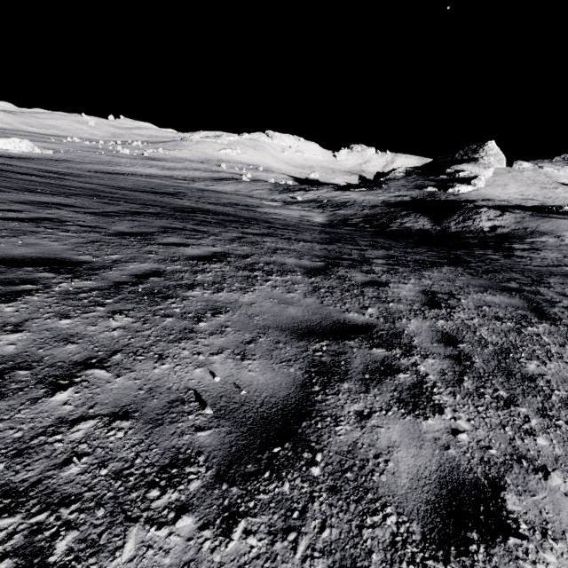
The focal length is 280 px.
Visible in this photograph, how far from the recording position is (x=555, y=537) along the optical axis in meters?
1.51

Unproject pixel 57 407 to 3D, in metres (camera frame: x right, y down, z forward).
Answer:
(-1.42, 0.77, 1.77)

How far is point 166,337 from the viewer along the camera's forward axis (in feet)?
8.76

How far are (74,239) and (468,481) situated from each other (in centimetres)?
633

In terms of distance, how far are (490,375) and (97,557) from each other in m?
3.39

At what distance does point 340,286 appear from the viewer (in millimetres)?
4984

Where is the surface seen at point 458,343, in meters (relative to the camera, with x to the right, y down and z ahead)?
(2.17, 0.73, 3.53)

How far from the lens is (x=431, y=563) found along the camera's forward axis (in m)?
1.32

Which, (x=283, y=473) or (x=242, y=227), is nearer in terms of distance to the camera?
(x=283, y=473)

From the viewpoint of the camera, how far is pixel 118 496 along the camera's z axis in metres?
1.38

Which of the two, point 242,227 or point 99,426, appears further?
point 242,227

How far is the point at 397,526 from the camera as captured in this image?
1.44m

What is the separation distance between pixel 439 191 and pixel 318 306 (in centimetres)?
5355

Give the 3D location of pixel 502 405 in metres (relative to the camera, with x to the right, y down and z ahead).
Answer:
(1.93, 1.07, 2.50)

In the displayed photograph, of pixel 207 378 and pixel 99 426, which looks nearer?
pixel 99 426

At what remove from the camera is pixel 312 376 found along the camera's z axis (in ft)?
8.11

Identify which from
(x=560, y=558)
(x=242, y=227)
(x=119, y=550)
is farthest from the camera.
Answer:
(x=242, y=227)

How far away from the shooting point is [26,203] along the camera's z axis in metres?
7.51

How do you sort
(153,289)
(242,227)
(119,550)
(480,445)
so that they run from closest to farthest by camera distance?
(119,550), (480,445), (153,289), (242,227)

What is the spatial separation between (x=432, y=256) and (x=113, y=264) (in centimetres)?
1006

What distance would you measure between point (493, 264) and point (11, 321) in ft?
41.9

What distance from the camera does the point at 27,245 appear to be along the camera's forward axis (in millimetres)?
4438

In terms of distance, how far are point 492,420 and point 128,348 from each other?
3.07 meters
